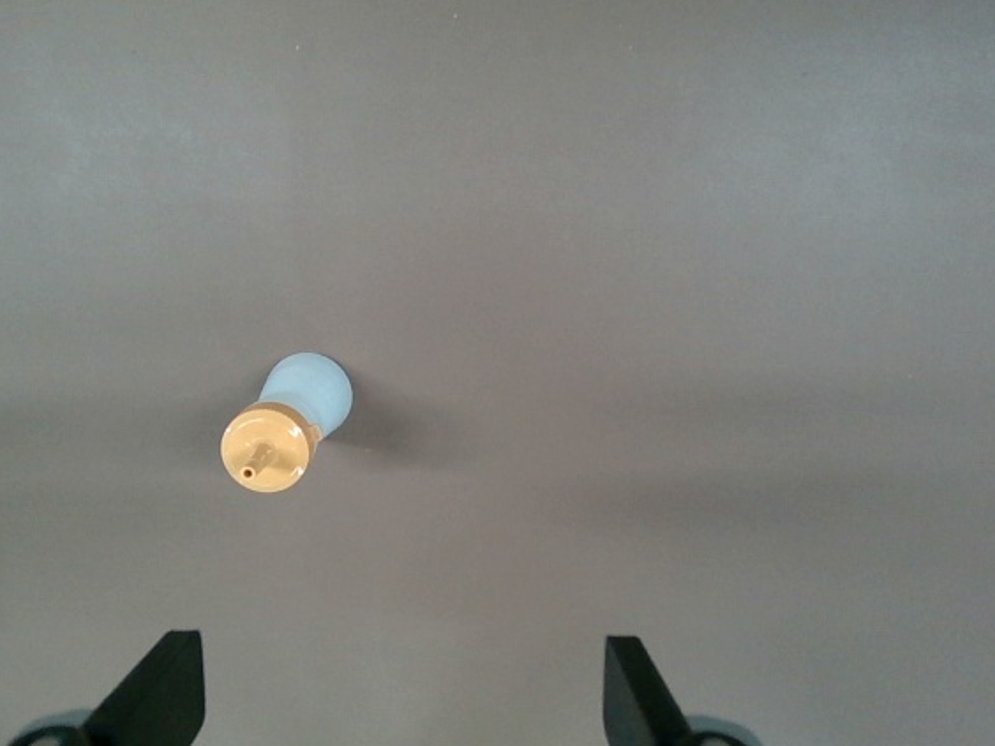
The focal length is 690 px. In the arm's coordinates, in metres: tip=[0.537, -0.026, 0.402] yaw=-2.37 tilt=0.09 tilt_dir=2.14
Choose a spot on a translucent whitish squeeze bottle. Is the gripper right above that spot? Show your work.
Translucent whitish squeeze bottle: at (302, 406)
Going straight down, the gripper lands at: (445, 373)
Gap right in the picture ≈ -0.089 m
Gap up in the picture ≈ -0.001 m
Picture right, in the arm's axes = (cos(yaw), sin(yaw)) = (cos(-2.37), sin(-2.37)) = (-0.717, -0.697)
Picture up, in the arm's axes = (-sin(yaw), cos(yaw)) = (0.697, -0.717)
Move = gap right · picture right + gap up · picture up = -0.089 · (-0.717, -0.697) + (-0.001) · (0.697, -0.717) = (0.063, 0.063) m
Goal = tip + move = (0.537, -0.026) + (0.063, 0.063) = (0.600, 0.037) m
Distance to move = √(0.063² + 0.063²) = 0.089 m
Lined up (within 0.02 m)? 0.089 ≥ 0.02, so no
